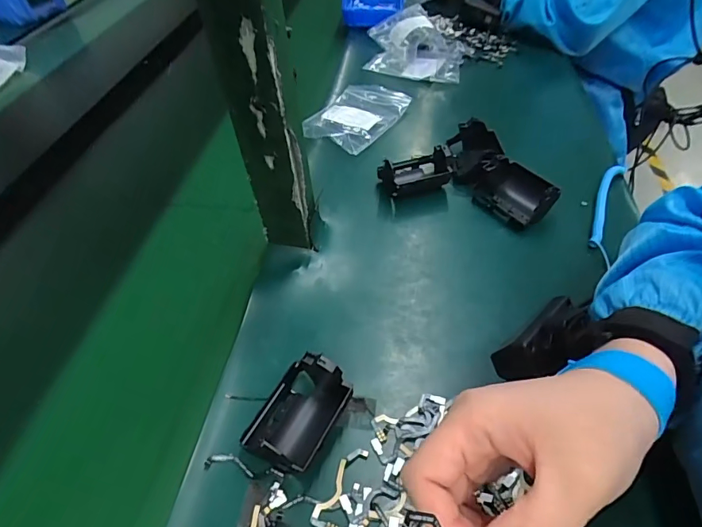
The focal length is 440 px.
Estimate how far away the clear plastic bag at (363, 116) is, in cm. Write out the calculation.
Edge pixels: (303, 134), (411, 97)
Actual size ≈ 14.9 cm
Apparent size = √((411 - 303)² + (134 - 97)²) = 114 px
Distance from the camera = focal length · actual size / apparent size = 440 · 14.9 / 114 = 57.5 cm
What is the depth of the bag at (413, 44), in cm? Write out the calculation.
Edge pixels: (362, 66), (460, 65)
Actual size ≈ 15.4 cm
Apparent size = √((460 - 362)² + (66 - 65)²) = 98 px
Distance from the camera = focal length · actual size / apparent size = 440 · 15.4 / 98 = 69.1 cm
